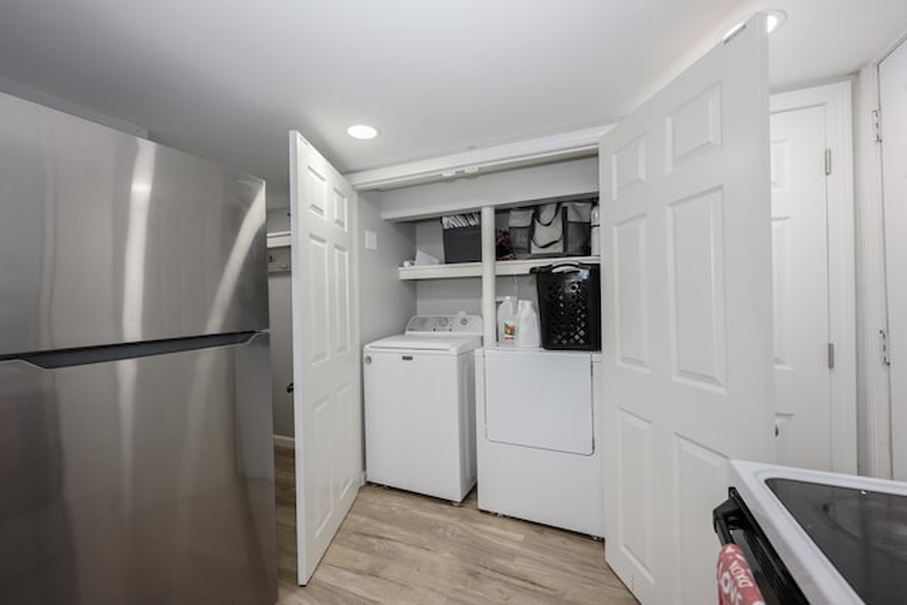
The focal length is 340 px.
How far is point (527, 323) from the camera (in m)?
2.04
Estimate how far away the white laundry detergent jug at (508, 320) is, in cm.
233.0
